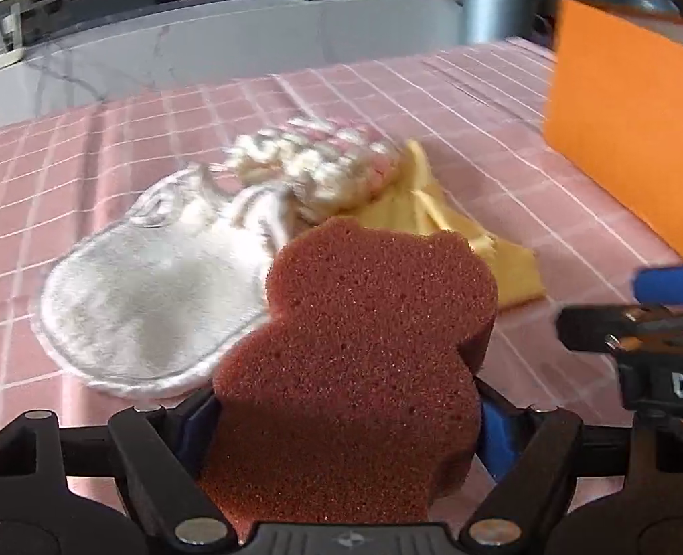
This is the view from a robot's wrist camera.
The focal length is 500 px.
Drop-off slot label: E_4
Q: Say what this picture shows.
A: A black gripper holds a reddish-brown, bear-shaped sponge above a pink checked cloth with a white pad and other soft items on it.
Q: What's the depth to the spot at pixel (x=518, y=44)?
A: 59.4cm
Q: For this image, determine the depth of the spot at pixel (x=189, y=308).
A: 21.8cm
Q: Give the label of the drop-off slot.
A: E_4
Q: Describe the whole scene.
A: A black gripper at the bottom of the view holds a reddish-brown sponge with a rounded, bear-like outline. Behind it, a white fuzzy pad, a bunched cream and pink item and a yellow cloth-like item lie on a pink cloth with white grid lines. A bright orange box-like object stands on the right, and a pale marbled surface is visible in the background.
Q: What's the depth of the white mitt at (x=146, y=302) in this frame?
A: 21.5cm
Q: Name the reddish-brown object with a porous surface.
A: A sponge
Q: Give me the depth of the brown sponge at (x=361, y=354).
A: 12.6cm
